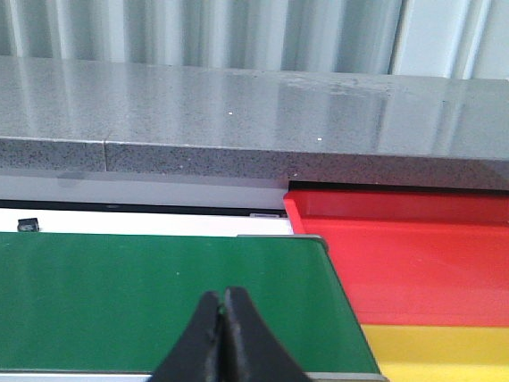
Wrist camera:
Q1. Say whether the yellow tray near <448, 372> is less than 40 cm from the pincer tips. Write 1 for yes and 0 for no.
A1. 1

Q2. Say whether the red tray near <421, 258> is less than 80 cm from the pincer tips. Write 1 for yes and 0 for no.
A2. 1

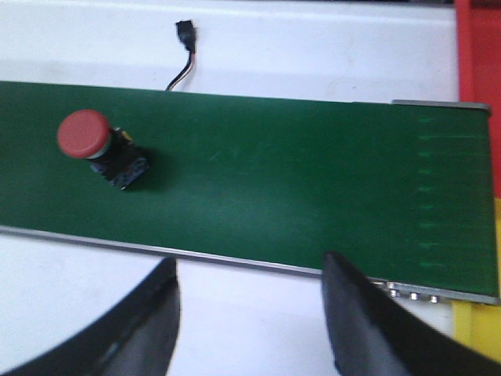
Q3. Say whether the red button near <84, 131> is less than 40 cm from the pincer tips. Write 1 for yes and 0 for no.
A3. 1

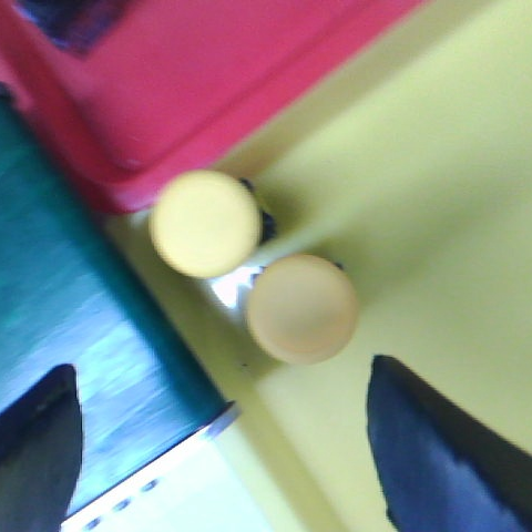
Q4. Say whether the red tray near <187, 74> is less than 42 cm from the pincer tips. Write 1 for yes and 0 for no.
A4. 1

